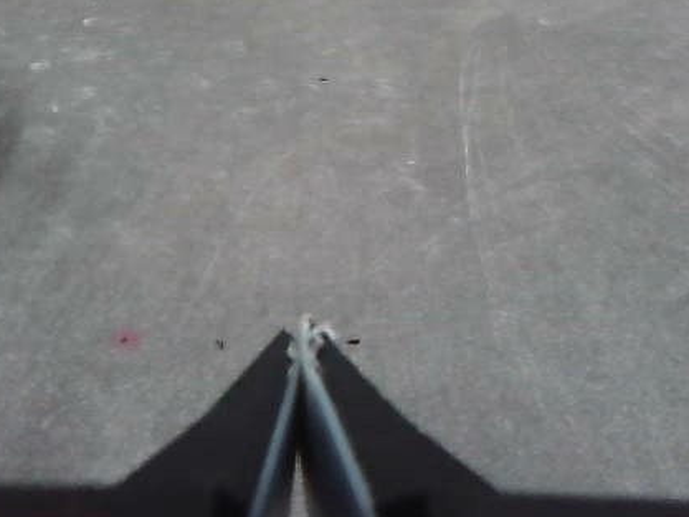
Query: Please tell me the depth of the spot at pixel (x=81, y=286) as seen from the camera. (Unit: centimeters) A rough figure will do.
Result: Approx. 31 cm.
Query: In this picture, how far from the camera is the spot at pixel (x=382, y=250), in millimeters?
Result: Approx. 348 mm.
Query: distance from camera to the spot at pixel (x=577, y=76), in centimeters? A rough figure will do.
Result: Approx. 52 cm.
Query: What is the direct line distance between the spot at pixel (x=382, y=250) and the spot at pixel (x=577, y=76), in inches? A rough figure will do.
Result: Approx. 10 in.
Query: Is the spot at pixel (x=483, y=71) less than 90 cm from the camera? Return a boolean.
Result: True
